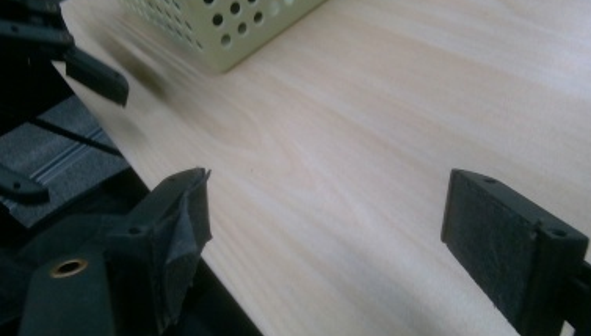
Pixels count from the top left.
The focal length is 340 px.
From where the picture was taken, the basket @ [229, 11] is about 22 cm away.
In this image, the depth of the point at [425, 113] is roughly 19 cm.
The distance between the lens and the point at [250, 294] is 16 cm.
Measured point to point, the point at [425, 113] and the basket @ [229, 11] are 14 cm apart.
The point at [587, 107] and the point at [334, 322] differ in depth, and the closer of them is the point at [334, 322].
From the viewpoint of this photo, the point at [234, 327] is 27 cm away.
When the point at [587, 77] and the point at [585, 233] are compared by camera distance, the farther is the point at [587, 77].
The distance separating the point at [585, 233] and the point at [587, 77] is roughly 9 cm.
